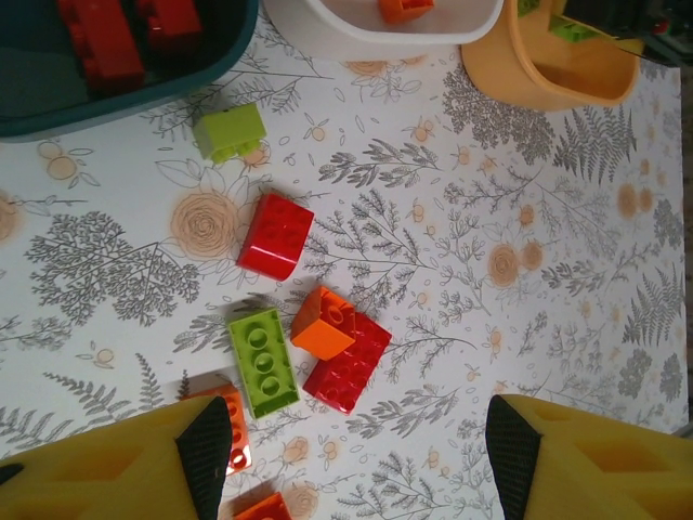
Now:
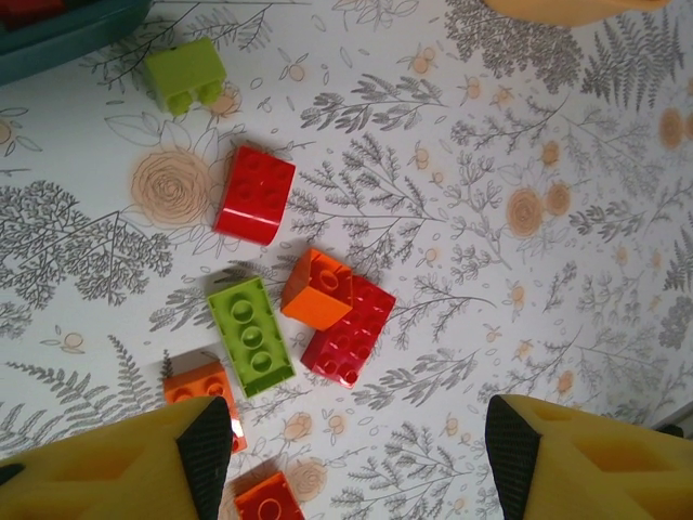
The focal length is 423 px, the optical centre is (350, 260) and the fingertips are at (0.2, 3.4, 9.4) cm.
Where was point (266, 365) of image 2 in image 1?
[274, 389]
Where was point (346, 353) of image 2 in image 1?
[345, 382]
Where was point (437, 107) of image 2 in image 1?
[433, 170]
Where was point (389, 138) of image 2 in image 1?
[391, 193]
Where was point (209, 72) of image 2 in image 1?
[252, 131]
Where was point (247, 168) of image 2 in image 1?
[274, 212]
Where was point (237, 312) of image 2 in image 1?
[253, 339]
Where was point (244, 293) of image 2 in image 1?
[260, 322]
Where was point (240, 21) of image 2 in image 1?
[275, 88]
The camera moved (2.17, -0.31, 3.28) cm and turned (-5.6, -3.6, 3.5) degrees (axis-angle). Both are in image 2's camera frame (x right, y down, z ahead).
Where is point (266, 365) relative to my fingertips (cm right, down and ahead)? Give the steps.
Same point in image 1: (274, 389)
Lens distortion: small
With the camera's turn undone = (274, 389) rotated by (5.6, 3.6, -3.5) degrees = (309, 348)
Shift in x = 309 - 266 = 43 px
Pixels from centre = 309 - 350 = -41 px
Depth = (focal length · move right - pixels from centre · move ahead) / shift = (423 · 2.17 - (-41) · 3.28) / 43 = (917.91 - (-134.48)) / 43 = 1052.39 / 43 = 24.5 cm
Right of the camera = (x - centre x) · depth / focal length = (266 - 350) · 24.5 / 423 = -4.9 cm
Down from the camera = (y - centre y) · depth / focal length = (365 - 260) · 24.5 / 423 = 6.1 cm
Offset = (right, down, depth) - fingertips = (-4.9, 6.1, 24.5) - (0.2, 3.4, 9.4) = (-5.1, 2.7, 15.1) cm
Between the fingers? no
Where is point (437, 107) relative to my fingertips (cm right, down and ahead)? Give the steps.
Same point in image 1: (433, 170)
Lens distortion: small
With the camera's turn undone = (433, 170) rotated by (5.6, 3.6, -3.5) degrees = (456, 118)
Shift in x = 456 - 437 = 19 px
Pixels from centre = 456 - 350 = 106 px
Depth = (focal length · move right - pixels from centre · move ahead) / shift = (423 · 2.17 - 106 · 3.28) / 19 = (917.91 - 347.68) / 19 = 570.23 / 19 = 30.0 cm
Right of the camera = (x - centre x) · depth / focal length = (437 - 350) · 30.0 / 423 = 6.2 cm
Down from the camera = (y - centre y) · depth / focal length = (107 - 260) · 30.0 / 423 = -10.9 cm
Offset = (right, down, depth) - fingertips = (6.2, -10.9, 30.0) - (0.2, 3.4, 9.4) = (6.0, -14.3, 20.6) cm
Between the fingers? no
